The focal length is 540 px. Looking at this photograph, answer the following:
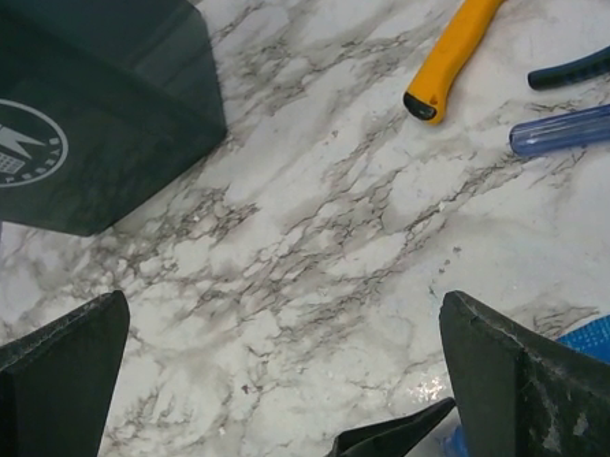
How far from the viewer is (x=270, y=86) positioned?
1.860ft

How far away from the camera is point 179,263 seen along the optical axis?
0.578 m

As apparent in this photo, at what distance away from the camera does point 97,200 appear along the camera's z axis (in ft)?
2.002

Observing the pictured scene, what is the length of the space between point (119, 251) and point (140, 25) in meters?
0.268

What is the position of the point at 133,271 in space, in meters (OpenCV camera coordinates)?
(-0.201, 0.050, 0.624)

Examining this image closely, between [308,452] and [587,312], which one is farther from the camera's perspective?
[308,452]

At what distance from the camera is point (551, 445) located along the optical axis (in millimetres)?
82

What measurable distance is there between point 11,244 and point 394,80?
0.674 metres

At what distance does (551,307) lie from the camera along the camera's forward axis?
34.5cm

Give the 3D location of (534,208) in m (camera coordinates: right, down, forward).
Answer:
(0.157, -0.014, 0.368)

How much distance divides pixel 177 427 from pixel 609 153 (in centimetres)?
43.7

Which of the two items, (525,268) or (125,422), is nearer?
(525,268)

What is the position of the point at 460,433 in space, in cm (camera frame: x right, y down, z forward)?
(10.1, 13.3, 34.7)

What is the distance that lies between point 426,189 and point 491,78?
98 mm

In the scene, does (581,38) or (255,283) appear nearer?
(581,38)

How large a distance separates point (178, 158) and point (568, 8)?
390mm

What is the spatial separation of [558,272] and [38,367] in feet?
1.075

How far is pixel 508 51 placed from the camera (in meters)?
0.412

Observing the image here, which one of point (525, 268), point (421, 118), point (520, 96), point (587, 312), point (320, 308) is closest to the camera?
point (587, 312)

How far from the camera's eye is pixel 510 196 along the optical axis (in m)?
0.380

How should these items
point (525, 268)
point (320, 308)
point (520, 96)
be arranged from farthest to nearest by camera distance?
point (320, 308)
point (520, 96)
point (525, 268)

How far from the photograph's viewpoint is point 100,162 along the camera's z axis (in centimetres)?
54.7

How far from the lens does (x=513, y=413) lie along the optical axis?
9.7 cm
